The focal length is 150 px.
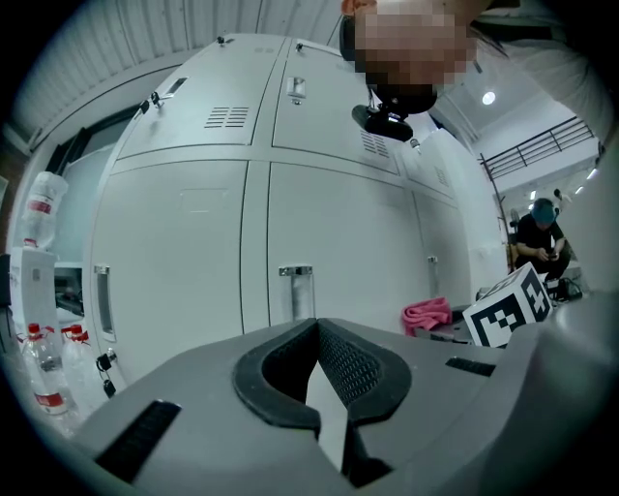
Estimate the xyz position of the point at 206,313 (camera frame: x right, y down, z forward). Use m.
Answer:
(-0.116, 0.072, 0.130)

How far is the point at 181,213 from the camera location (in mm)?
137

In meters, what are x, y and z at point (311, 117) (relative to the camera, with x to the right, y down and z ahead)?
(-0.002, -0.250, 0.228)

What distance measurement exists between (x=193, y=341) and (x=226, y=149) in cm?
24.8

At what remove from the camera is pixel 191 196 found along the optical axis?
0.144 m

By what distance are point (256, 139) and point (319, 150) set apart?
0.332 feet

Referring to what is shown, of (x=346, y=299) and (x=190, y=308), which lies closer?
(x=190, y=308)

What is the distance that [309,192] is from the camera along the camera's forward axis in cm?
19.4

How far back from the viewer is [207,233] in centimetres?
14.5

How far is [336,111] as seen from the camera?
25.5 cm

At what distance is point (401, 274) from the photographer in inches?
8.83

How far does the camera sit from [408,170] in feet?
0.965

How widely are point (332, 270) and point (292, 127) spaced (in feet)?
0.802

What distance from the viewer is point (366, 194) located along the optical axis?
22.8 centimetres

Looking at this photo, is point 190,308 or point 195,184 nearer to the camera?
point 190,308

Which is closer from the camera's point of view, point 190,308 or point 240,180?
point 190,308

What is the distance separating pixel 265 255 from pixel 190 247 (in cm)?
8.8

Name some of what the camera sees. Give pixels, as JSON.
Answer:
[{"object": "plastic bottle", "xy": [42, 205]}]
